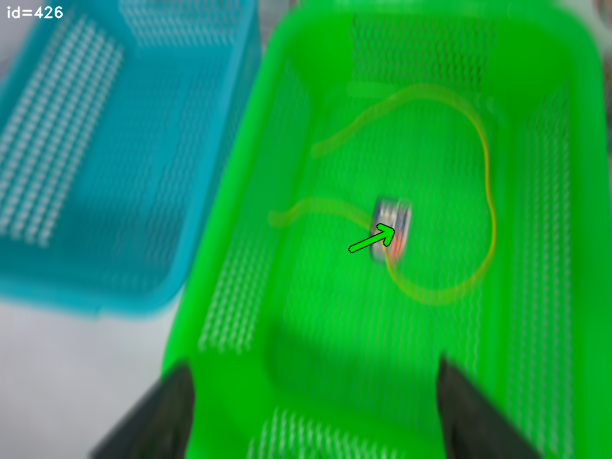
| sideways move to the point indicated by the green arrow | Right 0.070 m. |
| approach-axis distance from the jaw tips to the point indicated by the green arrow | 0.211 m. |
